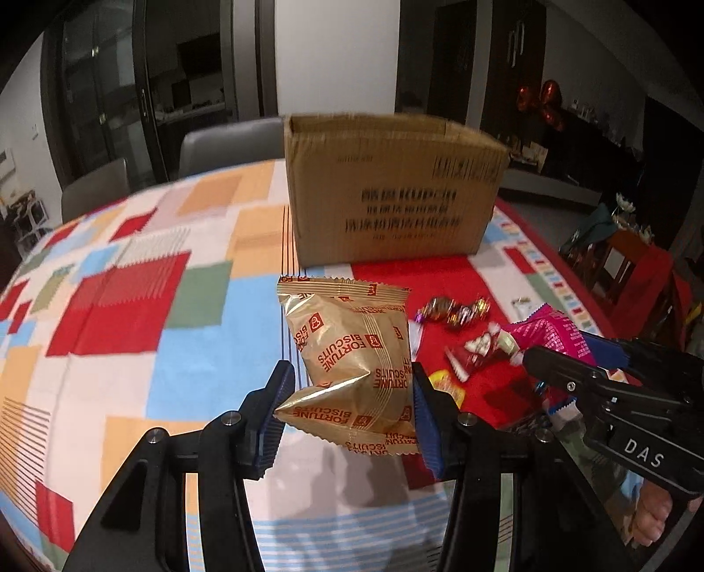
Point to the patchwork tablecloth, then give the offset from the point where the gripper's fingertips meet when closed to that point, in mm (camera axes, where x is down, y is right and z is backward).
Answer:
[132,308], offset (-23, -273, -131)

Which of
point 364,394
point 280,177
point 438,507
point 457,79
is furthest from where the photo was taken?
point 457,79

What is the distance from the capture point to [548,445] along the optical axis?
0.185 feet

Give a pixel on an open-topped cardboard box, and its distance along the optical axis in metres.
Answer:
[387, 194], 0.249 metres

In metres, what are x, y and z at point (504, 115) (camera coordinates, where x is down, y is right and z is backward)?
(-1.700, 1.442, -1.751)

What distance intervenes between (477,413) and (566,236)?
260.5cm

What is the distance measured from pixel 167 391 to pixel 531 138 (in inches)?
121.48

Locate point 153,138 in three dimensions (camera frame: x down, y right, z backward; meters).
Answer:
(-0.918, -1.116, -1.038)

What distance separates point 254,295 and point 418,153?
220mm

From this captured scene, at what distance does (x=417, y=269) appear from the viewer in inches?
12.28

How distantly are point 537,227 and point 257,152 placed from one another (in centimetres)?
227.6

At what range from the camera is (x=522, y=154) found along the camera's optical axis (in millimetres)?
1923

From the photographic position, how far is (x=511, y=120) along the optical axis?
1778 mm

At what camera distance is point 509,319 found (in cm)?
26.1

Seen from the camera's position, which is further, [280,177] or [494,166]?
[280,177]

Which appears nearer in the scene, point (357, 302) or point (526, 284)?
point (357, 302)

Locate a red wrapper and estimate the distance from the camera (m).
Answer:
(475, 352), 0.212 m

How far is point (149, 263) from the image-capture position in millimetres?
323

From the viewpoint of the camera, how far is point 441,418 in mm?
78

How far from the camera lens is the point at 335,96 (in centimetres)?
106.2
